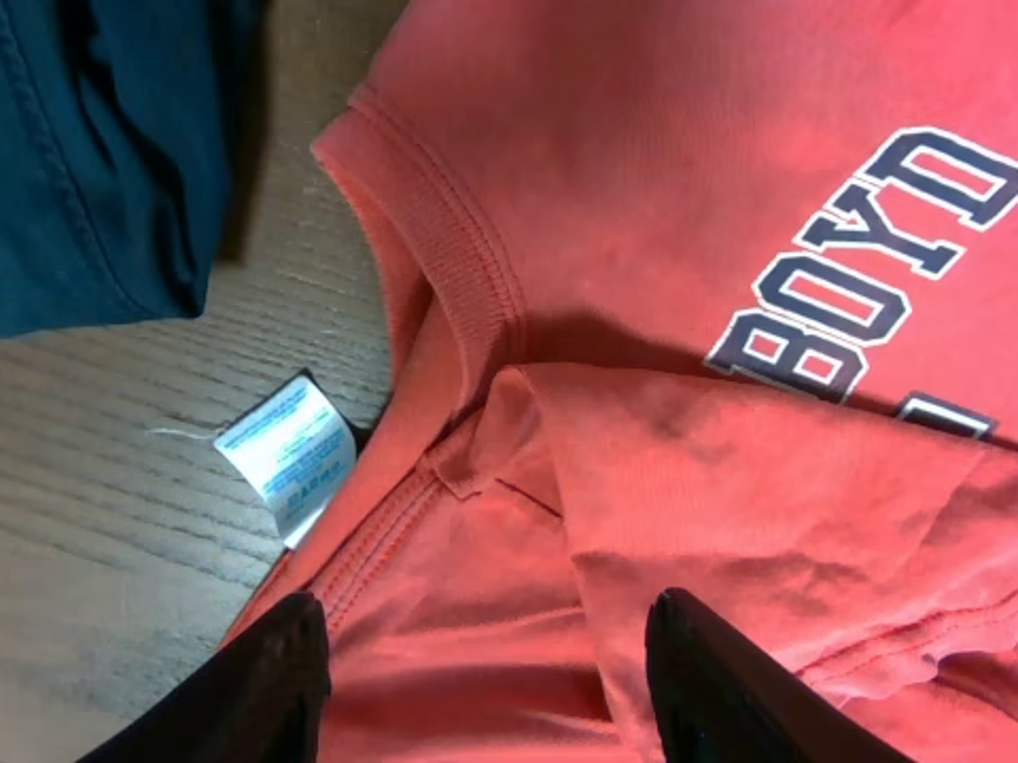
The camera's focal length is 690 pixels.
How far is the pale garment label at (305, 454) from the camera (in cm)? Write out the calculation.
True size ≈ 3.1 cm
Edges: (258, 490), (344, 425)
Size in pixels = √((344 − 258)² + (490 − 425)²) = 108 px
Distance = focal length × true size / size in pixels = 690 × 3.1 / 108 = 19.8 cm
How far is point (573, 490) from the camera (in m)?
0.177
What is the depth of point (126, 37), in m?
0.138
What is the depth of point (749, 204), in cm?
18.8
